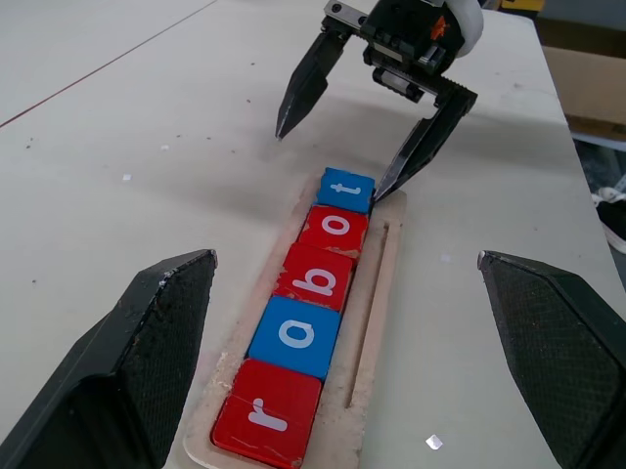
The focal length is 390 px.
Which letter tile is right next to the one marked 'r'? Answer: The blue tile marked 'a' is right next to it.
Depth reading at the spot at (449,117), in inches? Digits only. Answer: 8.1
depth of the tray at (377,322)
Measure in inches. Digits only. Answer: 6.4
What distance is there between the spot at (611,267) and the tray at (377,322), in inches? Digits only. Answer: 5.8
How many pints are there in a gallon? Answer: There are eight pints in a gallon.
how much farther is the spot at (199,221) compared to the spot at (294,420)
Measure in inches. Digits only. Answer: 2.7
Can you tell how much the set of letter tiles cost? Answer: No, I can't tell the price of the tiles from the photo.
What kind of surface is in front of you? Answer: It's a white, flat tabletop with a few small specks and scraps on it.
